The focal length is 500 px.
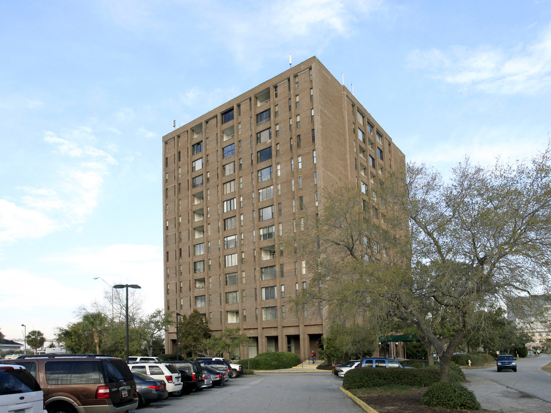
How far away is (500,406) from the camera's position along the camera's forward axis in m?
17.6

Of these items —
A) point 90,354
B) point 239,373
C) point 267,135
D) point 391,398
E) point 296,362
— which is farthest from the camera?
point 267,135

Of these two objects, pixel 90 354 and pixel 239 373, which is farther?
pixel 239 373

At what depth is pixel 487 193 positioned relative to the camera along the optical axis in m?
17.7

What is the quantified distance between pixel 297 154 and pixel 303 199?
5.91 meters

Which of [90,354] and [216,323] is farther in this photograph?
[216,323]

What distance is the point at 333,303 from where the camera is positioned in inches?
834

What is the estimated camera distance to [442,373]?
19.7 m

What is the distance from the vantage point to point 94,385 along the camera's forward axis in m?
12.9

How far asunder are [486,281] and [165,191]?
67.4 metres

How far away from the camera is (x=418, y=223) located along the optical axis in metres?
20.1

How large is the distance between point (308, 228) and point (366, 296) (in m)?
6.55

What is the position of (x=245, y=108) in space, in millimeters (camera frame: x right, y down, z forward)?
(-4173, -13563, 68822)

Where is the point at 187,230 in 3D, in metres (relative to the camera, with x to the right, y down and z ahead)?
(-12.99, 3.62, 74.00)

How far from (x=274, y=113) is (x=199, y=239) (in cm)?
2148

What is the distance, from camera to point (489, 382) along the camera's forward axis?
3214 centimetres

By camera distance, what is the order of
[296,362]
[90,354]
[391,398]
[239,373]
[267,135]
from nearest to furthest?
[90,354] < [391,398] < [239,373] < [296,362] < [267,135]

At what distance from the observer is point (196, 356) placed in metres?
65.6

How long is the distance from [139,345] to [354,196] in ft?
132

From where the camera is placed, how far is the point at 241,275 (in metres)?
64.6

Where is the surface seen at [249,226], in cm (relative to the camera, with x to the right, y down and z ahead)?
(-339, 264, 6455)

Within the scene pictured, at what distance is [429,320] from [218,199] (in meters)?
50.2
